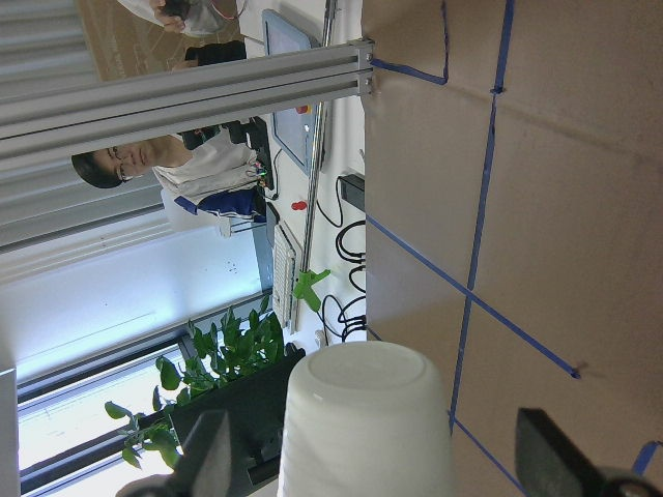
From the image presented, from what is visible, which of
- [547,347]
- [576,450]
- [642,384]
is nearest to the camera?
[576,450]

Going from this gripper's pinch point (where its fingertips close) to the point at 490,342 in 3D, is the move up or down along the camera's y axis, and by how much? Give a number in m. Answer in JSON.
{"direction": "down", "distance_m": 0.058}

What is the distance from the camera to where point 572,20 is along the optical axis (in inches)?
14.94

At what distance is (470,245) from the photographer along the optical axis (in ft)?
1.879

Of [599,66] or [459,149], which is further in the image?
[459,149]

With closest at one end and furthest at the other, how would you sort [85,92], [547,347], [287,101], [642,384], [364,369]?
[364,369]
[642,384]
[85,92]
[547,347]
[287,101]

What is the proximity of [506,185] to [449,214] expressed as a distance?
0.105 metres

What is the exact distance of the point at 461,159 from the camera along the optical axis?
54.1cm

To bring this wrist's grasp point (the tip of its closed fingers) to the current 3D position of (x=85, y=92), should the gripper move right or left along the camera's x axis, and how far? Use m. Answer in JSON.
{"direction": "left", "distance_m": 0.255}

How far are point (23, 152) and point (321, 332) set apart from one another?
97.9cm

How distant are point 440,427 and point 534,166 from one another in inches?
14.75

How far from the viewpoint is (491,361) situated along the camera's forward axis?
23.94 inches

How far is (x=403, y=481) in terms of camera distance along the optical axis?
131 millimetres

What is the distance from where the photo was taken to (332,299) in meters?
1.195

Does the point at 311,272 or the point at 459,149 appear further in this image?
the point at 311,272

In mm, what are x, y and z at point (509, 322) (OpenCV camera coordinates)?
(202, 85, 556)

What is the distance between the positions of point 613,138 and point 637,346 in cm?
18.2

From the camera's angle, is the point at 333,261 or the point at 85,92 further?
the point at 333,261

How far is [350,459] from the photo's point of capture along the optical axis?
0.433 feet

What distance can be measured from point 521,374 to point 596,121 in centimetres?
30.6

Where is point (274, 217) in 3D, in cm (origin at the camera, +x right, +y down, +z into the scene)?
(-17.0, -8.7, 137.4)

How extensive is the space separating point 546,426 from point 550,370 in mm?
435

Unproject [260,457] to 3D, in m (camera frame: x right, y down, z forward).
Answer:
(-0.180, 0.512, 1.182)

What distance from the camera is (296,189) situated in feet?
3.856

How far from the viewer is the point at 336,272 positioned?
1116 millimetres

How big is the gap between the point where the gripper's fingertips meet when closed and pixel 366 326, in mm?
754

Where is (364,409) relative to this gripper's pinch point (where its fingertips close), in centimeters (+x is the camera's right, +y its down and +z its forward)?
(-0.3, -1.2, -2.4)
